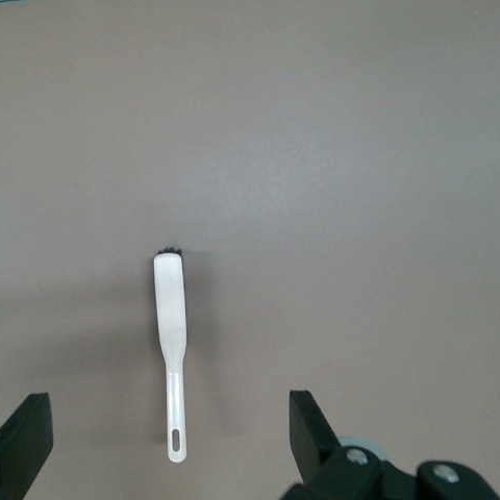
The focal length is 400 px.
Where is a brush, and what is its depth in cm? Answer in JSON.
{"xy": [168, 263], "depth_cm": 54.9}
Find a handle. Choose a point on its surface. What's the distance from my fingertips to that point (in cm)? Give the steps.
Where the fingertips would meet: at (170, 398), depth ≈ 16.4 cm
Handle: at (177, 448), depth ≈ 55.6 cm
Forward = object depth − fingertip depth = 55.6 − 16.4 = 39.2 cm
Right of the fingertips ≈ -1.7 cm
Down from the fingertips ≈ 21.3 cm
Straight-line distance = √(forward² + right² + down²) = √(39.2² + (-1.7)² + 21.3²) = 44.6 cm
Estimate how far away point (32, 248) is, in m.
0.599
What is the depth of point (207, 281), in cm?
59.6
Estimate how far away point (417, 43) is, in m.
0.563
